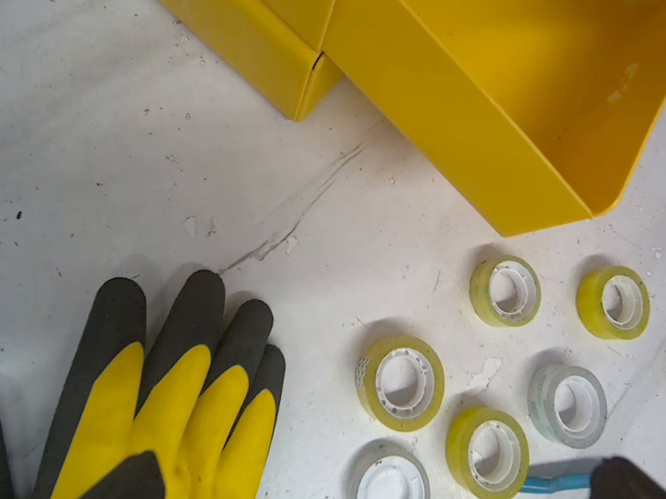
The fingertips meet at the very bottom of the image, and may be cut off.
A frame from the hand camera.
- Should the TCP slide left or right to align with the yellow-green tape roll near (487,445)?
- Looks like right.
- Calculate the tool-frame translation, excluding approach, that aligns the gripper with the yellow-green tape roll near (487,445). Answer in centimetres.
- The gripper should go 6.5 centimetres right and 15.0 centimetres down.
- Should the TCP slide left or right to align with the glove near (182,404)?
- Looks like left.
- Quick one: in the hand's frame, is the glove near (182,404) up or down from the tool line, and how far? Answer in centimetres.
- The TCP, moving up or down in the gripper's own frame to center on the glove near (182,404), needs to go 7.3 centimetres down.
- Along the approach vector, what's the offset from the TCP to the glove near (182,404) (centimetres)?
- It's 8.8 centimetres.
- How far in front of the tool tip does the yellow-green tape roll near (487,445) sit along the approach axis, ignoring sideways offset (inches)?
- Still 5.0 inches.
